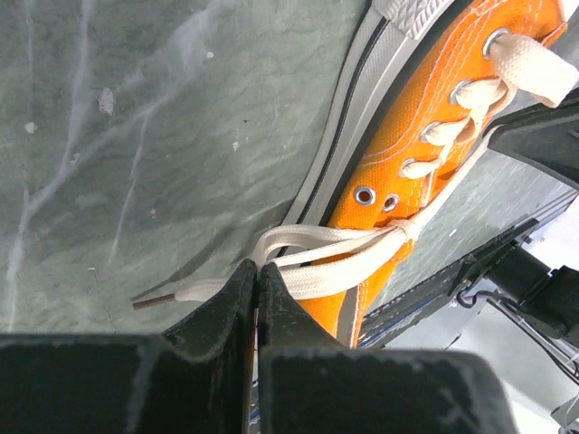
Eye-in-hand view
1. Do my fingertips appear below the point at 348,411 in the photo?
Nope.
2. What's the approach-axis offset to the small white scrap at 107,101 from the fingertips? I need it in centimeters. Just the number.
1.0
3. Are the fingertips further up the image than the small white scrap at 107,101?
Nope.
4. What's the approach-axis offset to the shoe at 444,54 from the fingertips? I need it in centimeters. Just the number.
3.8
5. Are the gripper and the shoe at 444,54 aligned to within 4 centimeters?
Nope.
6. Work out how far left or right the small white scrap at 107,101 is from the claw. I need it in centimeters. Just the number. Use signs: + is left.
3.9
